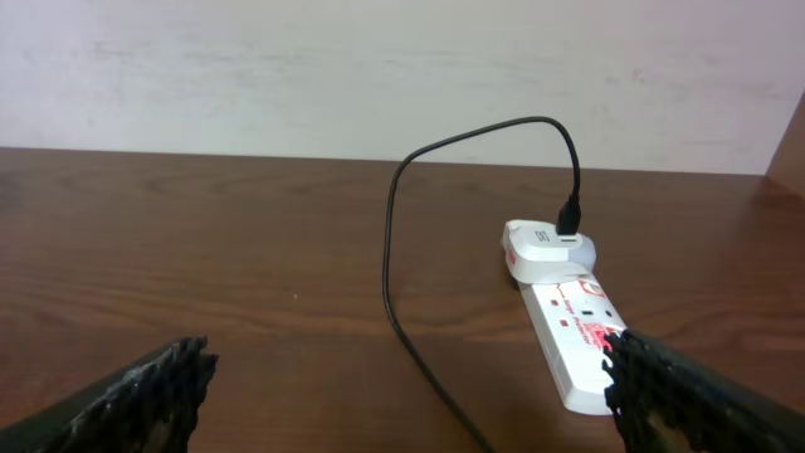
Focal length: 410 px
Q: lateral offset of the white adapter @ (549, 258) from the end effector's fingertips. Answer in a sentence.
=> The side offset from the fingertips to the white adapter @ (549, 258) works out to 4.8 inches right.
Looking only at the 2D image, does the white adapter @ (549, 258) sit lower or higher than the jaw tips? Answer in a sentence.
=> In the 2D image, the white adapter @ (549, 258) appears higher than the jaw tips.
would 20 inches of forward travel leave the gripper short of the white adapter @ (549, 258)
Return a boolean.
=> false
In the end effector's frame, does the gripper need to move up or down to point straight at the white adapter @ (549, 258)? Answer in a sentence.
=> In the tool frame, pointing straight at the white adapter @ (549, 258) requires the gripper to move down.
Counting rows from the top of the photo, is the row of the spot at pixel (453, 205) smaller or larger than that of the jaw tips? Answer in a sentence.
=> The row number is smaller for the spot at pixel (453, 205).
